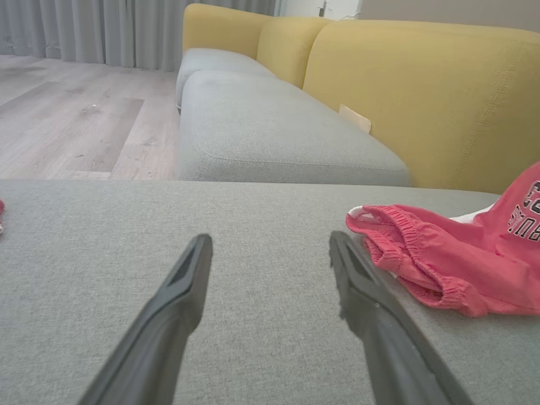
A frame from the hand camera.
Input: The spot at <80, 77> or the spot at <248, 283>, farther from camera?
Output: the spot at <80, 77>
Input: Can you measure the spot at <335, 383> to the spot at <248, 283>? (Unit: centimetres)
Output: approximately 10.3 centimetres
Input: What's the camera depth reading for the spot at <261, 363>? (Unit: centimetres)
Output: approximately 19.8 centimetres
